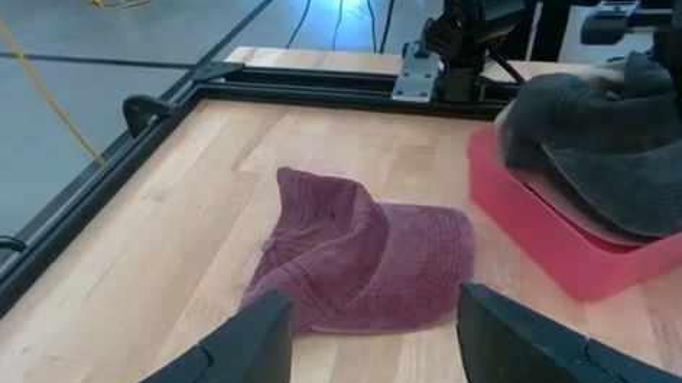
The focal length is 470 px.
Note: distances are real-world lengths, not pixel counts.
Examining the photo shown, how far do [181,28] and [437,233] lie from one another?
3398mm

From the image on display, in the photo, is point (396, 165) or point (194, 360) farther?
point (396, 165)

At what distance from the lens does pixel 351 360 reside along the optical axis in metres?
0.352

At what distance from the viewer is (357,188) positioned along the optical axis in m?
0.408

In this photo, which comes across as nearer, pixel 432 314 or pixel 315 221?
pixel 432 314

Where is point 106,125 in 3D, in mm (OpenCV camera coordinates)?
(-1206, -340, 2377)

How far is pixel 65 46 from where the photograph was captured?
3208 millimetres

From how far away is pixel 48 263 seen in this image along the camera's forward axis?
44.3cm

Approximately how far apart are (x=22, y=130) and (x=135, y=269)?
2466mm

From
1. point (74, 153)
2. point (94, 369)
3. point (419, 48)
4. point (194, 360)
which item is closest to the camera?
point (194, 360)

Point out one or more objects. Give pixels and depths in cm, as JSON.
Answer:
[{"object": "mid-table maroon hat", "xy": [366, 253], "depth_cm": 37.2}, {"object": "grey hat", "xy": [626, 153], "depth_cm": 40.0}]

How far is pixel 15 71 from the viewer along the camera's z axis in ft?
9.656

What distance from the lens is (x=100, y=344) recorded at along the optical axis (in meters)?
0.372

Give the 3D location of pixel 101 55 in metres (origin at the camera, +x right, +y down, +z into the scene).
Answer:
(-1.573, -0.891, 3.061)

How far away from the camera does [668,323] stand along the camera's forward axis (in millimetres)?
365

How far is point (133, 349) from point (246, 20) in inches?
129.06

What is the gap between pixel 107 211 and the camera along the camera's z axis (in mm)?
502

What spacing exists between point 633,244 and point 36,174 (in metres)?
2.345
